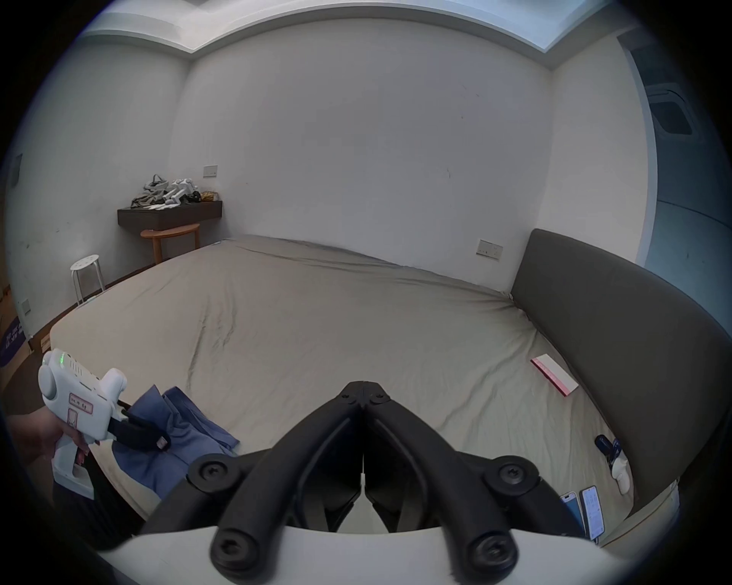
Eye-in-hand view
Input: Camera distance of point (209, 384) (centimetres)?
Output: 35.6 centimetres.
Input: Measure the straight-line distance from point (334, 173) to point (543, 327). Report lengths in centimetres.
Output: 148.9 centimetres.
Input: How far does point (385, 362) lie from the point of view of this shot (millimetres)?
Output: 549 millimetres.
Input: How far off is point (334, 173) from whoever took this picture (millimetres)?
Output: 1214 millimetres.
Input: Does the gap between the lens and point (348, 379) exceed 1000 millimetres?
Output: No.
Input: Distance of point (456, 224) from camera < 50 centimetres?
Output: No.
